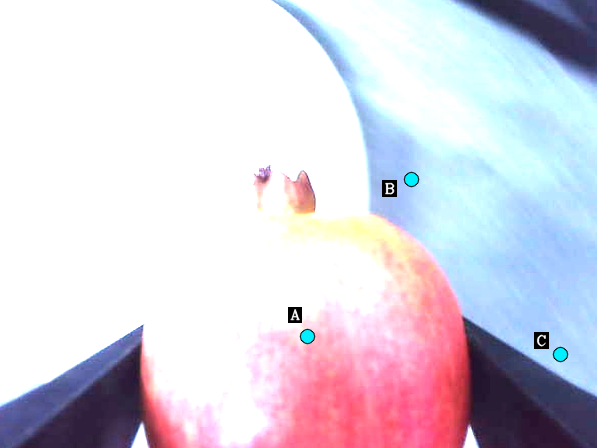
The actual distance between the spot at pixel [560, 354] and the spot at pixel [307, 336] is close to 158 mm.
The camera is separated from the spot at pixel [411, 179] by 207 mm.
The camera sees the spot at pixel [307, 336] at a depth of 79 mm.
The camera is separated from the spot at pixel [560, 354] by 190 mm.
